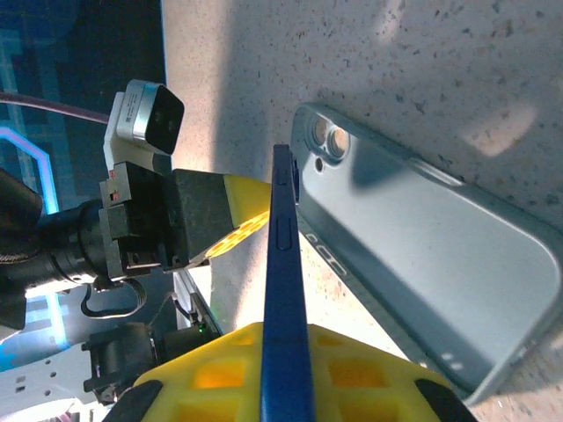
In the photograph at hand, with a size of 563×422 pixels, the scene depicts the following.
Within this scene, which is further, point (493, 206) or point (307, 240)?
point (307, 240)

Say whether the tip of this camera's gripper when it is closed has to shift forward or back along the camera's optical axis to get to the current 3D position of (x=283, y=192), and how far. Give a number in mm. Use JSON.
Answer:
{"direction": "forward", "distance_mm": 24}

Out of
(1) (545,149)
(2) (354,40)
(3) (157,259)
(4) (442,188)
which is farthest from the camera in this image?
(3) (157,259)

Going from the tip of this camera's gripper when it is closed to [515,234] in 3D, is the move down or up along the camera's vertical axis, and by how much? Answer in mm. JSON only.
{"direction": "up", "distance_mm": 28}

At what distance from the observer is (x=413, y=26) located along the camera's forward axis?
0.13m

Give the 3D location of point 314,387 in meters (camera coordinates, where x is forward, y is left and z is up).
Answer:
(0.063, -0.006, -0.032)

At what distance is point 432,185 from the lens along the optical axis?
0.13 metres

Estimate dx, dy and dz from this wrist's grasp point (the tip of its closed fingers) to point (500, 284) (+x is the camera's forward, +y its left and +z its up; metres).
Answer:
(0.020, -0.070, 0.012)

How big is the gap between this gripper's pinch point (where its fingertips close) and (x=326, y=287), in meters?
0.12

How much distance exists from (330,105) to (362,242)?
74 millimetres

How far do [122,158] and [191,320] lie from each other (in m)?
0.37

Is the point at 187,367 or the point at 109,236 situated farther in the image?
the point at 109,236

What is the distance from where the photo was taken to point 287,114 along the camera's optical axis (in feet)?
0.74

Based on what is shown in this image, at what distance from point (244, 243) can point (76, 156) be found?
474 mm

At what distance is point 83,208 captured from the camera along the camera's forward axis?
9.21 inches

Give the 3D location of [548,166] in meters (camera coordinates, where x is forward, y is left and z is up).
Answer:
(0.096, -0.075, 0.014)

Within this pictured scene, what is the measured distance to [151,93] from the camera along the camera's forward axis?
0.747 feet

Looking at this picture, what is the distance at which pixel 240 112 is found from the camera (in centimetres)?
30.0

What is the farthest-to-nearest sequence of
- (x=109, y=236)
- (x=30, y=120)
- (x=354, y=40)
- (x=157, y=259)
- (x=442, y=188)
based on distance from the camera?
(x=30, y=120) → (x=157, y=259) → (x=109, y=236) → (x=354, y=40) → (x=442, y=188)

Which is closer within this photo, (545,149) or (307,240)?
(545,149)

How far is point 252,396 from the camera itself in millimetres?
61

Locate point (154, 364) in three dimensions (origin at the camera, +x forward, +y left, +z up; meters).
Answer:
(0.413, 0.155, -0.181)

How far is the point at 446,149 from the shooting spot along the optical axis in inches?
4.92

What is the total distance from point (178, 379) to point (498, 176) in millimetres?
109

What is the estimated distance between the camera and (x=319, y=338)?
81 mm

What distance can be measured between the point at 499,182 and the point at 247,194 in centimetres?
14.1

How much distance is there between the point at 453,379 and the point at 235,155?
0.25 m
